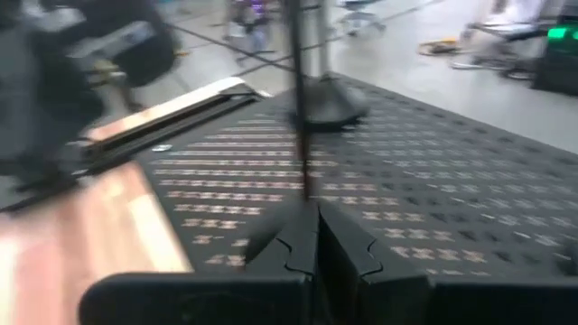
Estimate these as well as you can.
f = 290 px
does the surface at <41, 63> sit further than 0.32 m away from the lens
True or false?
False.
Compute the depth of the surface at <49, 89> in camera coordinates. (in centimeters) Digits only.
16.5
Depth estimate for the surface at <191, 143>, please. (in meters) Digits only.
0.238
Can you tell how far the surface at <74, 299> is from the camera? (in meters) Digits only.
0.294
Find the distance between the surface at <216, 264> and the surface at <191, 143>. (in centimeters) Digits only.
12.1
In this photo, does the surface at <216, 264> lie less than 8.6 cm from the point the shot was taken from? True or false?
False.
